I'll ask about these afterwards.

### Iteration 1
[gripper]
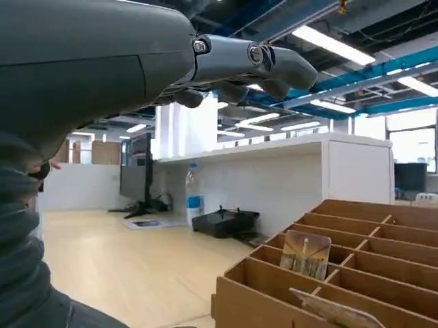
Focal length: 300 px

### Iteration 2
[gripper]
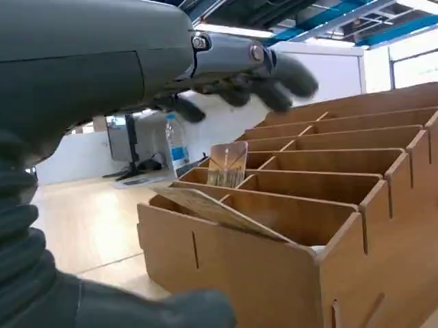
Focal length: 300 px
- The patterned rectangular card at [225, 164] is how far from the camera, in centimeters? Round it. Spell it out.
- Twenty-six centimetres.
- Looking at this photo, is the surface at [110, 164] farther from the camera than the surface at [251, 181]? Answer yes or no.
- Yes.
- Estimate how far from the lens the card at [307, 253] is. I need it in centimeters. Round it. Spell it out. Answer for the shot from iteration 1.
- Twenty-eight centimetres.
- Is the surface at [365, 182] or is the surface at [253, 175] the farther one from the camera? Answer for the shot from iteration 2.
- The surface at [253, 175].
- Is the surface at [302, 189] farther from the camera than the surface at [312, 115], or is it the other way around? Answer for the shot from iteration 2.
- The surface at [312, 115].
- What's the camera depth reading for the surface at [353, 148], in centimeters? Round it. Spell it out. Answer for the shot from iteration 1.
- Fifty-three centimetres.
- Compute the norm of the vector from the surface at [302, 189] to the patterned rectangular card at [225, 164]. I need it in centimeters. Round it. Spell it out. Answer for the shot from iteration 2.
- Eight centimetres.
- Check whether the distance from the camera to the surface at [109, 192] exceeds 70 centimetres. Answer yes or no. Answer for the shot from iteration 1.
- Yes.
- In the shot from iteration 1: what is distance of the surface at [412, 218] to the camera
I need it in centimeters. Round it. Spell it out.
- Thirty centimetres.
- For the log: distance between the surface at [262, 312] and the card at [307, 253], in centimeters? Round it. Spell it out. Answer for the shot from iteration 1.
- Seven centimetres.
